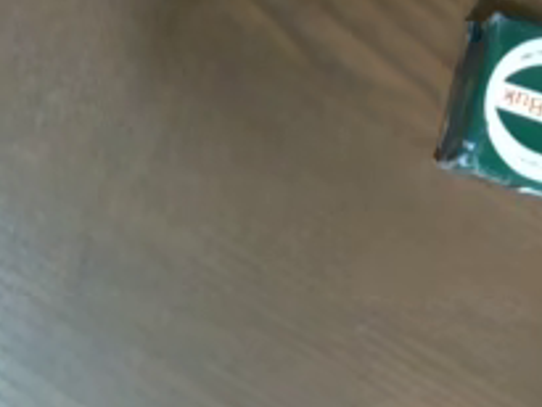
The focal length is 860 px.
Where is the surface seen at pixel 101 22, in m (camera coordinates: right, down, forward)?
(-0.065, -0.070, 0.323)

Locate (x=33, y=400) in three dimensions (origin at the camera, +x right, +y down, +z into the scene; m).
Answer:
(-0.089, 0.073, 0.323)

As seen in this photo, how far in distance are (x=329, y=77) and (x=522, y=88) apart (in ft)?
0.242

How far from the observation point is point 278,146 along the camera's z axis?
342 mm

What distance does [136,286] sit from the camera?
0.331 meters

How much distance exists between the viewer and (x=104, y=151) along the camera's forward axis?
0.325m

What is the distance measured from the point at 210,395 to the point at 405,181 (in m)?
0.114

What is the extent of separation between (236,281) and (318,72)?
0.089m

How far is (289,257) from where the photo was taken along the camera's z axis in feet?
1.131

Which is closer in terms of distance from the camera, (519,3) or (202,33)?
(202,33)

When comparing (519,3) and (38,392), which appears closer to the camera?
(38,392)

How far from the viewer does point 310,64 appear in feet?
1.128

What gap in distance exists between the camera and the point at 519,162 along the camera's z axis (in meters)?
0.339

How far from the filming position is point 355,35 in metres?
0.348

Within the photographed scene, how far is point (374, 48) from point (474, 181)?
0.068 meters

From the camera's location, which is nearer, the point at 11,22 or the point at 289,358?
the point at 11,22

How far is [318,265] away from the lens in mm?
348

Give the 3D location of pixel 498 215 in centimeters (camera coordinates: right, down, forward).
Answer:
(9.2, 0.4, 36.5)

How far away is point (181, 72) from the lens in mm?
331

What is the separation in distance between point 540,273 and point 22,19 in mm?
233

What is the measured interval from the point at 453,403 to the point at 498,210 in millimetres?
80
